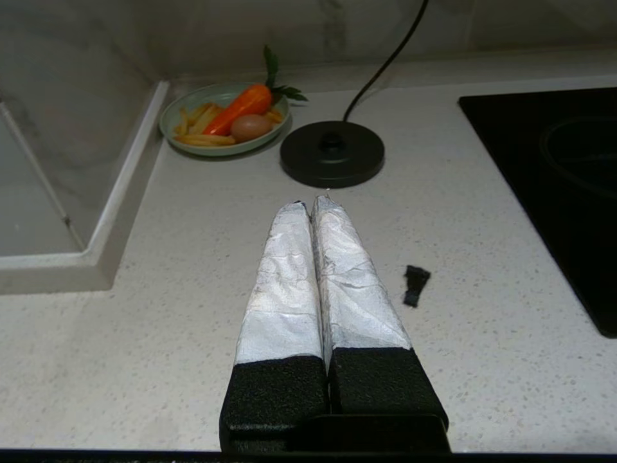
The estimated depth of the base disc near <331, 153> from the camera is 0.56 m.
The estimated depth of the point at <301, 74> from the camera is 0.70 m.
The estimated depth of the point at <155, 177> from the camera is 0.56 m.
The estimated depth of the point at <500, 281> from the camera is 0.43 m.
